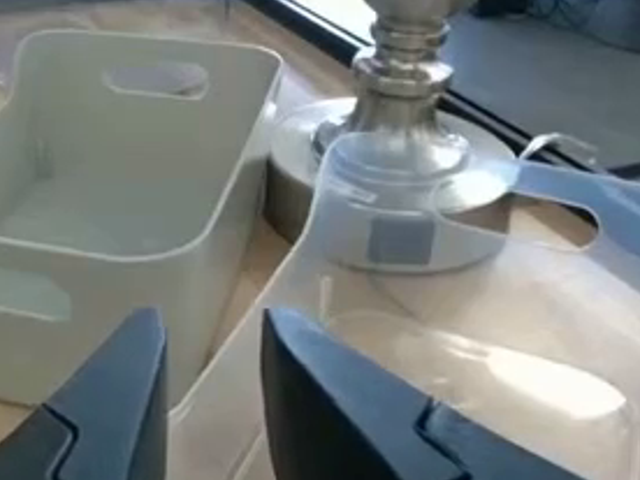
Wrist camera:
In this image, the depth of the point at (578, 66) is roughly 312.9 centimetres.
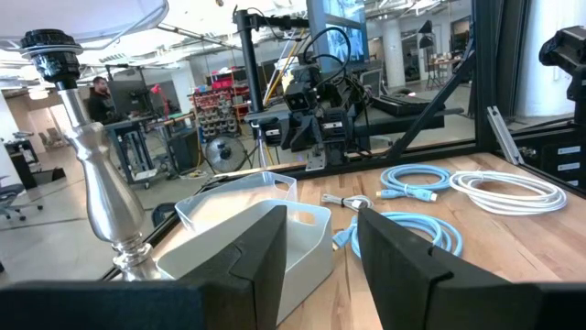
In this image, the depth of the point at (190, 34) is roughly 415.1 centimetres.
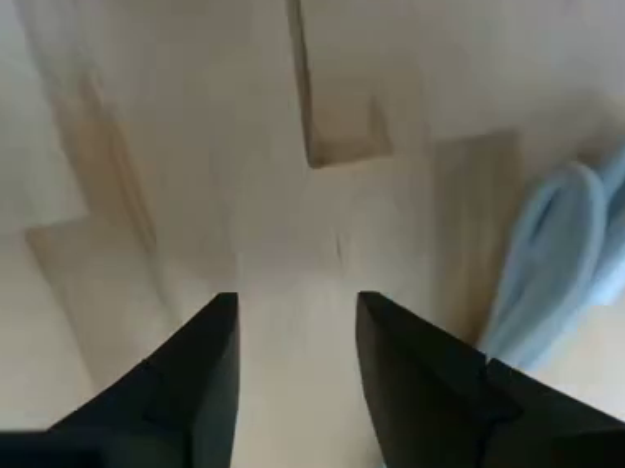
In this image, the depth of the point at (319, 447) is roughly 14.3 centimetres.
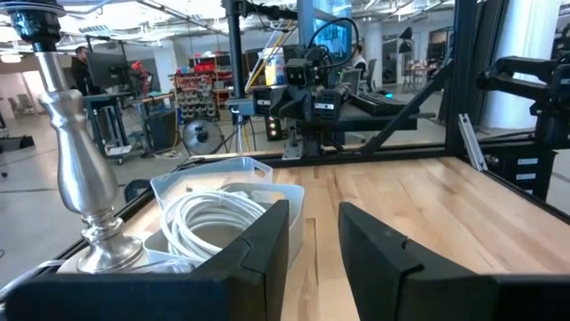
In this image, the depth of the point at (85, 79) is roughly 265.7 centimetres.
